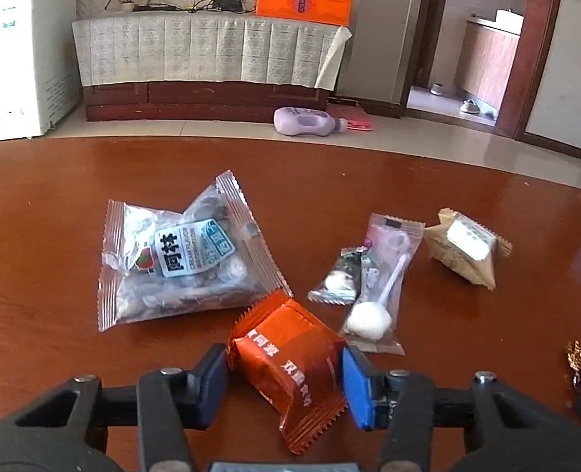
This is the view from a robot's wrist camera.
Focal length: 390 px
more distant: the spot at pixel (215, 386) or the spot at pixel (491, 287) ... The spot at pixel (491, 287)
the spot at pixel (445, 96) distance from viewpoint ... 3196 mm
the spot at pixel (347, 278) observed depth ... 209 mm
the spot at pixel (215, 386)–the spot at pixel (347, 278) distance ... 111 mm
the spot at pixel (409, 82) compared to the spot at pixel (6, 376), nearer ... The spot at pixel (6, 376)
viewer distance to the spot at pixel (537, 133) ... 2398 mm
